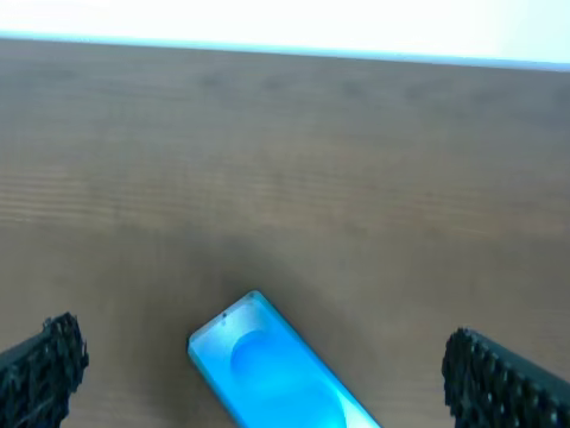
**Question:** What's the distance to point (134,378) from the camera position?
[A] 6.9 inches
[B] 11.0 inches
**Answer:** B

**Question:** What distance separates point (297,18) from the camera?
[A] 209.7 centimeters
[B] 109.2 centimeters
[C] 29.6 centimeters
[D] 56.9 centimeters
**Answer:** D

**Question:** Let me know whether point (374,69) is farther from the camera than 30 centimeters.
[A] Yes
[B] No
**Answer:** A

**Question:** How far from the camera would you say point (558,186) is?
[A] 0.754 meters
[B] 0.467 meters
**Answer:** B

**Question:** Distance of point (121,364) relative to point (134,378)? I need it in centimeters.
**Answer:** 1.5 centimeters

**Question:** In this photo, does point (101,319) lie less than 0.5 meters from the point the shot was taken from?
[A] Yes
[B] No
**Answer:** A

